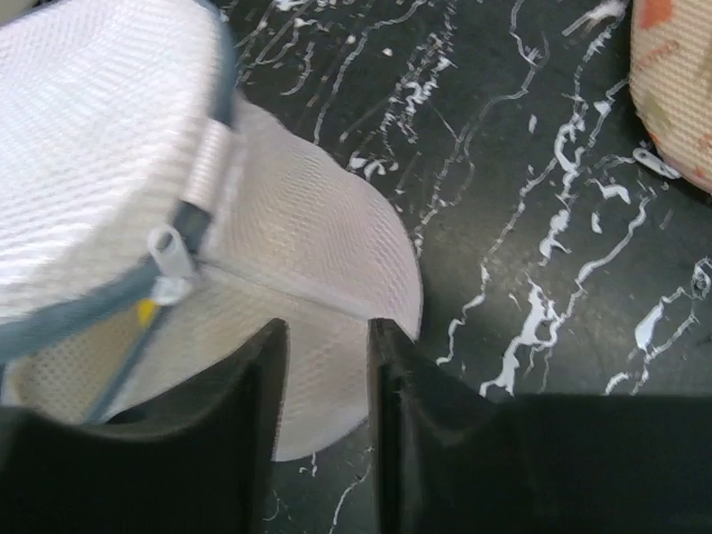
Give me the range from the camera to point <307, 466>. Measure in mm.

301 millimeters.

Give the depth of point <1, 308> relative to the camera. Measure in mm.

111 millimeters.

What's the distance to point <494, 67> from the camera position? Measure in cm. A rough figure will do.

29 centimeters.

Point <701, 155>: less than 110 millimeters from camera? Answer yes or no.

No.

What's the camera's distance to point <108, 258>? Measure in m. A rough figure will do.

0.12 meters.

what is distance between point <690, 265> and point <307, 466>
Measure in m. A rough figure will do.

0.25 meters.

